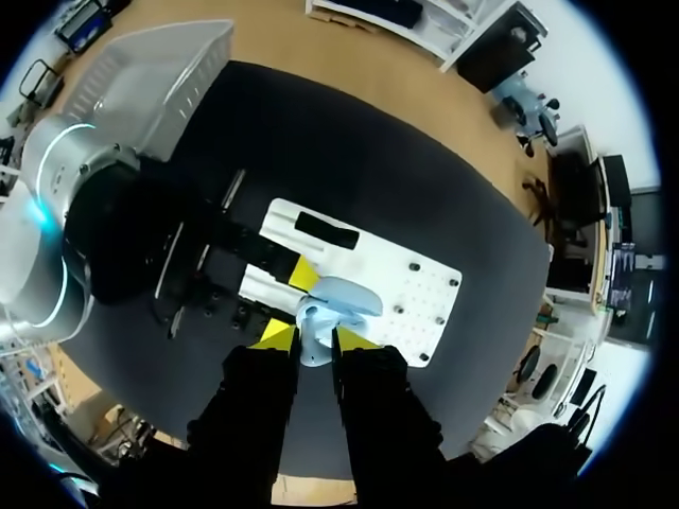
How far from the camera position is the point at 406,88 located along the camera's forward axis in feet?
3.610

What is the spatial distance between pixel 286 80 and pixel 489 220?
406 mm

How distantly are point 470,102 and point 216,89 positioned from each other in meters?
1.814

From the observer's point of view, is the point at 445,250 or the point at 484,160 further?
the point at 484,160

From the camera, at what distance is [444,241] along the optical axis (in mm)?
301

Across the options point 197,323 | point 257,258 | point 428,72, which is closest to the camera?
point 257,258

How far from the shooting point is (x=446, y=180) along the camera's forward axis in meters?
0.302

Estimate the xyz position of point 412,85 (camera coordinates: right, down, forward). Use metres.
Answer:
(0.569, -1.064, 1.106)

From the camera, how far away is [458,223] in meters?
0.307

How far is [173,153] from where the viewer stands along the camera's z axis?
23.5 cm

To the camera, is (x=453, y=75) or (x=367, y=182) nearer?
(x=367, y=182)

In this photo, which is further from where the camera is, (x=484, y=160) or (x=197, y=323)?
(x=484, y=160)

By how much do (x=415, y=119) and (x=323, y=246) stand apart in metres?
1.263

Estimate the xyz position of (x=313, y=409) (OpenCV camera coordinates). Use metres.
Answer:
(-0.017, 0.241, 0.270)

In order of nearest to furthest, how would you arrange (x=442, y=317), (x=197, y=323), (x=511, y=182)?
(x=197, y=323), (x=442, y=317), (x=511, y=182)

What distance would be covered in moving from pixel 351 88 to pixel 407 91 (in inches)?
15.04

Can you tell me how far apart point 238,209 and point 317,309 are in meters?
0.175

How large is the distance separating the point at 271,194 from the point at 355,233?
0.111 meters

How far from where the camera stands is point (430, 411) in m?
0.308

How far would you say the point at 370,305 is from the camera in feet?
0.430

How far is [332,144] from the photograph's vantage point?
0.892 ft

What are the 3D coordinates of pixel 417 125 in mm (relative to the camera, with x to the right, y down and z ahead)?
(547, -725, 1111)

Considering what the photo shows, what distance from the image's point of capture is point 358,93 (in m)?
1.056
